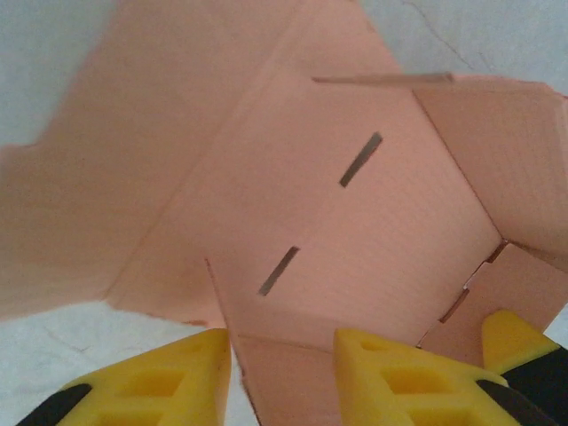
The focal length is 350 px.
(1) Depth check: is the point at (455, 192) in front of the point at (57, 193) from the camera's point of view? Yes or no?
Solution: no
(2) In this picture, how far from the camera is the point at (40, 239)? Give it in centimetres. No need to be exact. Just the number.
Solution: 9
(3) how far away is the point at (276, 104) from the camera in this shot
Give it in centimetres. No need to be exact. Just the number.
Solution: 11
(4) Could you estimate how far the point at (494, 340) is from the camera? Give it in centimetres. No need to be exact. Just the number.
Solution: 18
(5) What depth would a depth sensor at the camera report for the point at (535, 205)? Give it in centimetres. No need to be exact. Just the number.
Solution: 14
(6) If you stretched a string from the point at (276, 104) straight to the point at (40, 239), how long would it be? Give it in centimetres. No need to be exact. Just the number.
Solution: 8
